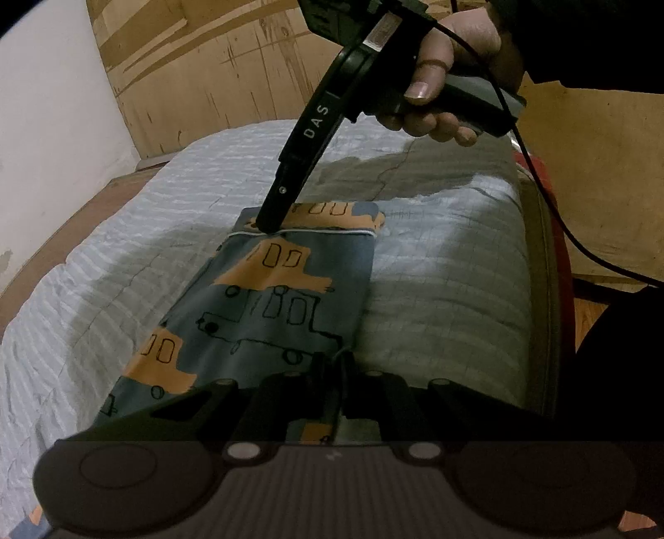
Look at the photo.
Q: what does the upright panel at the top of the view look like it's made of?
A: Wood, probably plywood
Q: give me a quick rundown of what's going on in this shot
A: A blue-grey cloth with orange cars printed on it lies on a pale quilted bed cover. Someone's hand holds a black handheld device marked DAS, with its tip at the far end of the cloth. The camera's own dark gripper is at the bottom of the view.
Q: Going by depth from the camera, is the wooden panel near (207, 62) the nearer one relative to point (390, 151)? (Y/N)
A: N
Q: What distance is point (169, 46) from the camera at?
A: approx. 63.5 cm
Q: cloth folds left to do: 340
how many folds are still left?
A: 340 folds
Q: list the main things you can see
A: A car-print cloth, a pale quilted cover, a hand with a black handheld device, a cable, wood panelling, a white wall and the dark gripper in front.
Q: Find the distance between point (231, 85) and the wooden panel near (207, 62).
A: approx. 12.0 cm
